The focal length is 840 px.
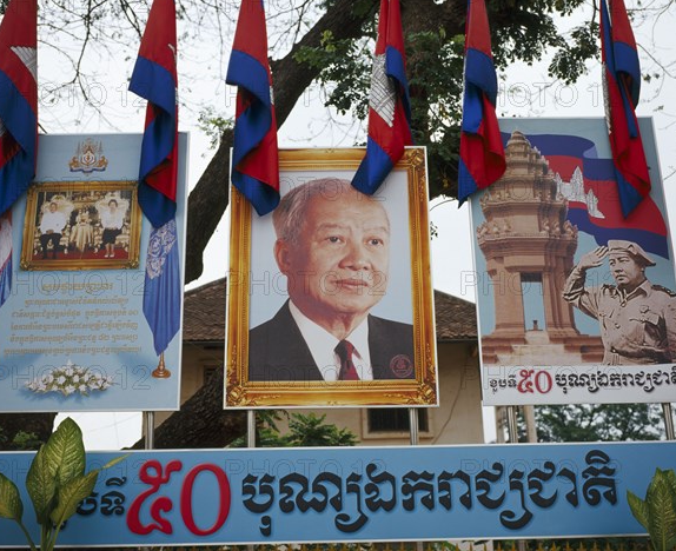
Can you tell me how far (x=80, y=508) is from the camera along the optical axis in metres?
6.21

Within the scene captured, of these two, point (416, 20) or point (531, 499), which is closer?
point (531, 499)

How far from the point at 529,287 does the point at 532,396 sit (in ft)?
3.07

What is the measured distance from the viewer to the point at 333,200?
7.19m

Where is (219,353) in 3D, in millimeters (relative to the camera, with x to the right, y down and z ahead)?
(-2122, 1404, 15118)

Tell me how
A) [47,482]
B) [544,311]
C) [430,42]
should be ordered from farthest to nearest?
[430,42] → [544,311] → [47,482]

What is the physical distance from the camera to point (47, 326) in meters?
6.78

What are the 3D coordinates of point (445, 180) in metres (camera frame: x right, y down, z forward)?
(1.20, -1.06, 9.41)

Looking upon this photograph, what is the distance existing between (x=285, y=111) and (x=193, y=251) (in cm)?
224

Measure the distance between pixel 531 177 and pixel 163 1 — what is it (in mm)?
3629

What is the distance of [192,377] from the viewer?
15.1 metres

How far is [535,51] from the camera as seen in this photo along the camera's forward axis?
38.3ft

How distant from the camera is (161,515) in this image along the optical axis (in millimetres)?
6199

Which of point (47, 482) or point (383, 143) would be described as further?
point (383, 143)

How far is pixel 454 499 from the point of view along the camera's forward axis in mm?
6255

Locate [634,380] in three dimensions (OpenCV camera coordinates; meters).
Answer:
(2.38, 0.85, 6.76)

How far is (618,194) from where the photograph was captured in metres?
7.30

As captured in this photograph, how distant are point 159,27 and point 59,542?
4.34 m

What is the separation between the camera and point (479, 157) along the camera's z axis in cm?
724

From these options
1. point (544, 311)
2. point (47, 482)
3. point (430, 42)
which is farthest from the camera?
point (430, 42)

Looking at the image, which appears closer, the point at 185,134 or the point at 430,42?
the point at 185,134

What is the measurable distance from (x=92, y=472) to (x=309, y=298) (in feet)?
7.18

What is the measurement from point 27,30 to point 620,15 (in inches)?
209
